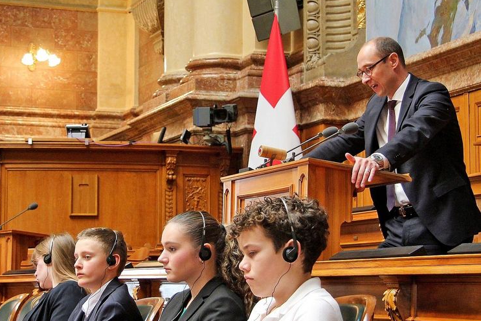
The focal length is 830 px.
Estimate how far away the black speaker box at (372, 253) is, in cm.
289.5
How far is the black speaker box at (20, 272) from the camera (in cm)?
651.6
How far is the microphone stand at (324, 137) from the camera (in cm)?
386.0
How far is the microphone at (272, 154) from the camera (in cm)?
384.0
